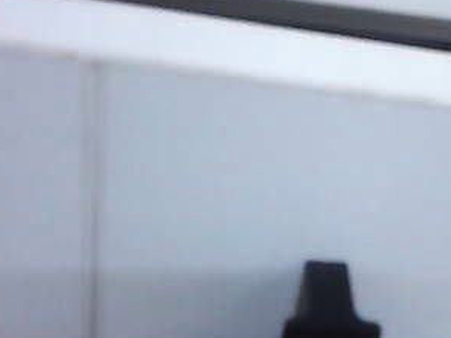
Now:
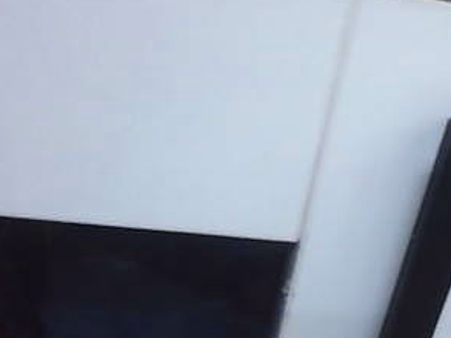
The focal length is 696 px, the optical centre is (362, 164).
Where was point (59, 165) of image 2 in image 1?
out of view
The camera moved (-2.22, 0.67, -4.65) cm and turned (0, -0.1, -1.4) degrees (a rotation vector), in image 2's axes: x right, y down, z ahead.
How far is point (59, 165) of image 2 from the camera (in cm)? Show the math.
In image 1: out of view, so can't triangulate
Estimated depth ~ 15.7 cm
